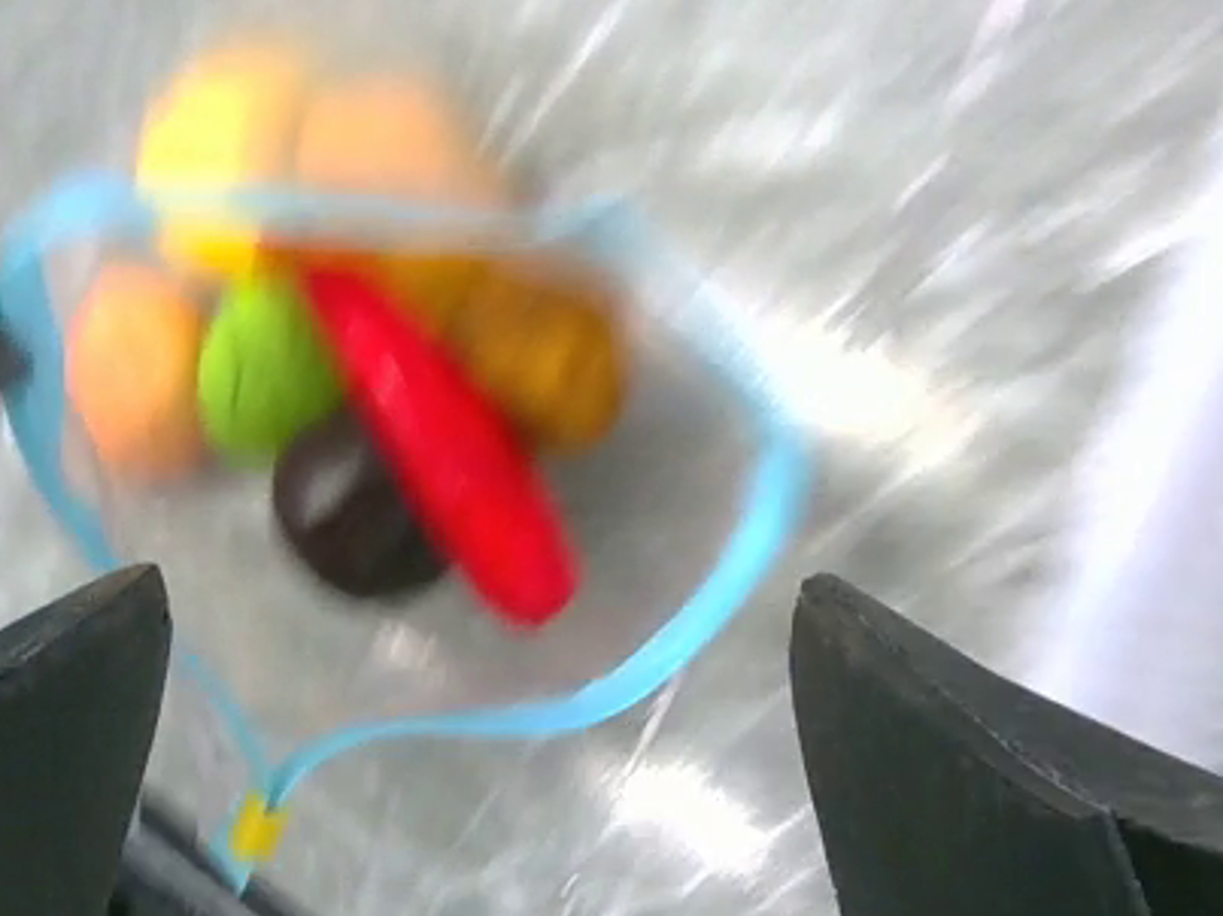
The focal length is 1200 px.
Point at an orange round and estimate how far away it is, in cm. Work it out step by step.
Position in the image: (135, 326)
Edges: (135, 265), (135, 480)
Apparent size = 480 - 265 = 215 px
Actual size: about 7.3 cm
Depth = focal length * actual size / apparent size = 1200 * 7.3 / 215 = 40.7 cm
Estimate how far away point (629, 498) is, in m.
0.387
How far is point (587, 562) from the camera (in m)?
0.390
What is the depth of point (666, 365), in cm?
38.8
